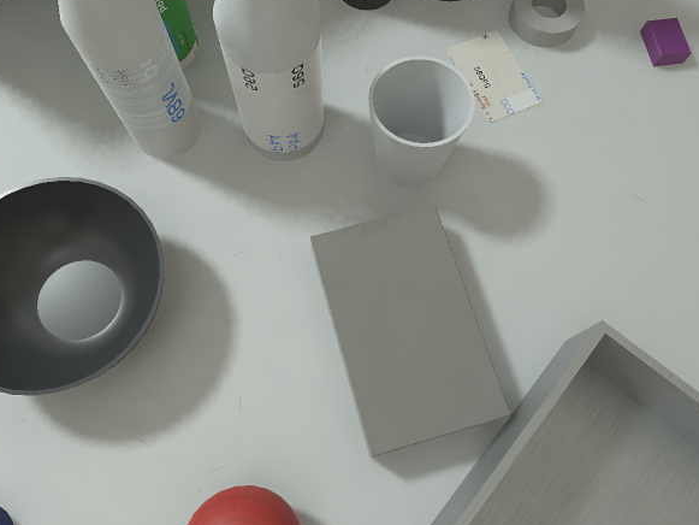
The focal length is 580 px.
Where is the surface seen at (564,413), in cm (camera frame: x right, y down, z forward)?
(15.9, 11.2, 42.5)

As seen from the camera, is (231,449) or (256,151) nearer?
(231,449)

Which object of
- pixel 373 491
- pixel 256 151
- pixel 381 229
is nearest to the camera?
pixel 373 491

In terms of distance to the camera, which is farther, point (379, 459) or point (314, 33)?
point (379, 459)

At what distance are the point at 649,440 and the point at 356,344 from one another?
0.740 feet

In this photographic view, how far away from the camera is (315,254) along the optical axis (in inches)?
17.07

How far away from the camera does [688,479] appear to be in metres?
0.411

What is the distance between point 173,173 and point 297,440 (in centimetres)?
24.3

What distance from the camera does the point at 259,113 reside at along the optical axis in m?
0.432

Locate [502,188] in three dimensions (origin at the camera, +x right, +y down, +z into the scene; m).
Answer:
(0.129, -0.063, 0.490)

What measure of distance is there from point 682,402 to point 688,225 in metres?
0.171

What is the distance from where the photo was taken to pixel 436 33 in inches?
21.41

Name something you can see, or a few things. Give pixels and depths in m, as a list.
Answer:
- card [493,76]: 0.528 m
- box [406,331]: 0.415 m
- bowl [57,284]: 0.450 m
- block [665,42]: 0.526 m

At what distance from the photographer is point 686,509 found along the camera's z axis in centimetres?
40.5

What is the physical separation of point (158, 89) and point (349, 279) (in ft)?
0.638

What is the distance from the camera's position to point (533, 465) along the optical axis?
413 mm

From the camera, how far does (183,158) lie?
0.494 meters

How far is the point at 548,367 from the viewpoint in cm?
43.2
